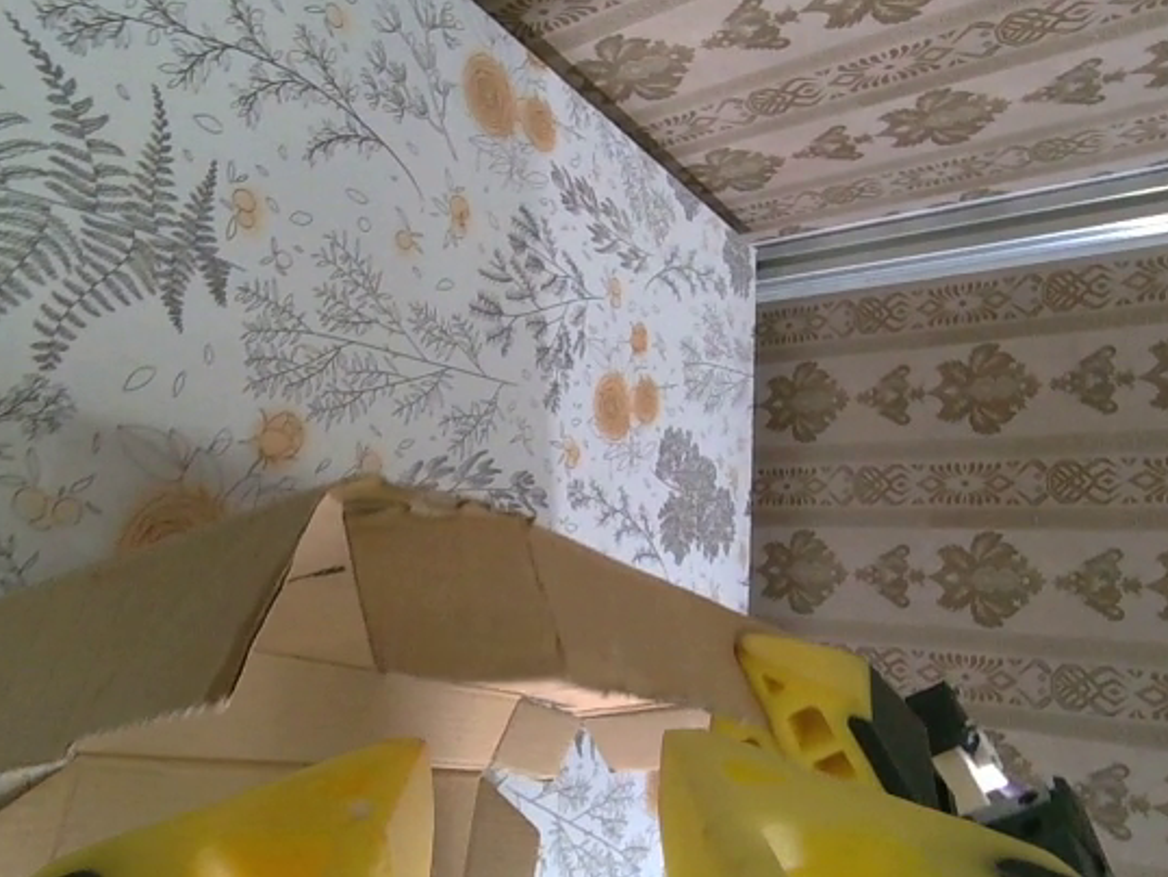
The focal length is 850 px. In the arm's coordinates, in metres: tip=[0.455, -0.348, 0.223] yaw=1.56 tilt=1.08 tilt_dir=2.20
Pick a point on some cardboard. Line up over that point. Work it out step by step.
Cardboard: pixel (146, 702)
Spot straight below the gripper: (99, 701)
Gap right in the picture ≈ -0.004 m
Gap up in the picture ≈ 0.002 m
Picture right, in the arm's axes = (cos(yaw), sin(yaw)) = (cos(1.56), sin(1.56)) = (0.011, 1.000)
Picture up, in the arm's axes = (-sin(yaw), cos(yaw)) = (-1.000, 0.011)
Move = gap right * picture right + gap up * picture up = -0.004 * (0.011, 1.000) + 0.002 * (-1.000, 0.011) = (-0.002, -0.004) m
Target = tip + move = (0.455, -0.348) + (-0.002, -0.004) = (0.453, -0.352) m
Length of the move = sqrt((-0.002)^2 + (-0.004)^2) = 0.004 m
Lined up to begin with (within 0.02 m)? 0.004 < 0.02, so yes
